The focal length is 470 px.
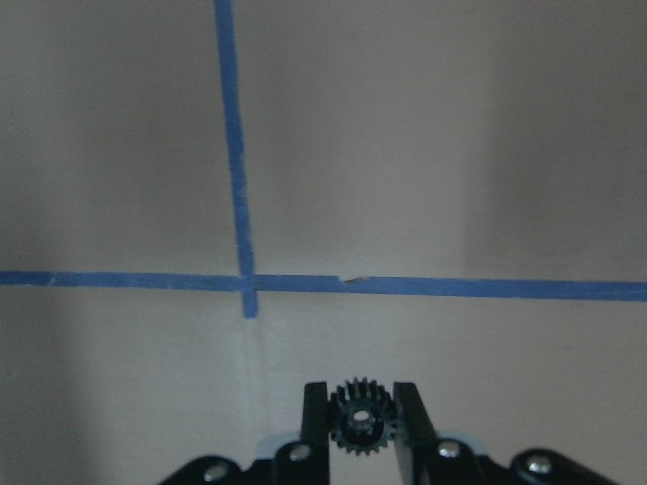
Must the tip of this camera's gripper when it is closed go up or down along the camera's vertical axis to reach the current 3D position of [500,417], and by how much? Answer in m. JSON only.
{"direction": "down", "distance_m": 0.039}

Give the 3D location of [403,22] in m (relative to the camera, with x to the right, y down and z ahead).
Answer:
(0.038, -0.106, 0.227)

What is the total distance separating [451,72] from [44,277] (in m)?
0.282

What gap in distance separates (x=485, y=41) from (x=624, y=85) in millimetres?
65

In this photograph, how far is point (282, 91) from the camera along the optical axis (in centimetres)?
24.8

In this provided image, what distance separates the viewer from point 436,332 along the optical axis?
257 millimetres

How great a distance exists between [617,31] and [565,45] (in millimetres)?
22

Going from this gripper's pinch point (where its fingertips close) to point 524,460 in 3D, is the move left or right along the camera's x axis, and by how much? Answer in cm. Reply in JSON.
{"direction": "right", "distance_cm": 3.3}

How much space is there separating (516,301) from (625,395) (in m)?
0.074

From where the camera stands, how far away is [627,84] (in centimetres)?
21.1

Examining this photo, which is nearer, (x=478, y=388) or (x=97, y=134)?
(x=478, y=388)

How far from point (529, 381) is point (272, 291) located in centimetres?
14.9

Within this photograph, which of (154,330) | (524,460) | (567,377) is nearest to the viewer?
(524,460)

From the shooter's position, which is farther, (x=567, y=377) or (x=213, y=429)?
(x=213, y=429)

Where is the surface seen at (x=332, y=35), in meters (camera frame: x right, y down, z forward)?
(0.003, -0.104, 0.236)

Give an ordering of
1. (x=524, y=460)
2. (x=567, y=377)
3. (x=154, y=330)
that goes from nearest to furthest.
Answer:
1. (x=524, y=460)
2. (x=567, y=377)
3. (x=154, y=330)

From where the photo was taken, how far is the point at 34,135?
0.953 feet

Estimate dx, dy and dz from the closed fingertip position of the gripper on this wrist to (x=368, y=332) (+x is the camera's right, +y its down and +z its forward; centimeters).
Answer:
(1.3, -0.6, 10.6)

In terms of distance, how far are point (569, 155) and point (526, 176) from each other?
0.021 m

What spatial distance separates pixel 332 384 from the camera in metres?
0.279

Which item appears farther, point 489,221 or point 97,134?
point 97,134

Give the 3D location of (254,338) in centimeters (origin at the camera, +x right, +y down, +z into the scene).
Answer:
(-4.3, 5.8, 28.5)

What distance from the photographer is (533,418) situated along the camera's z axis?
0.255 metres

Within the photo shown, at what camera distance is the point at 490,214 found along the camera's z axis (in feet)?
0.778

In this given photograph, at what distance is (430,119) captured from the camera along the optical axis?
23.4 cm

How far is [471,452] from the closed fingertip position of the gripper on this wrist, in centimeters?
5.5

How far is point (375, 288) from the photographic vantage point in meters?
0.260
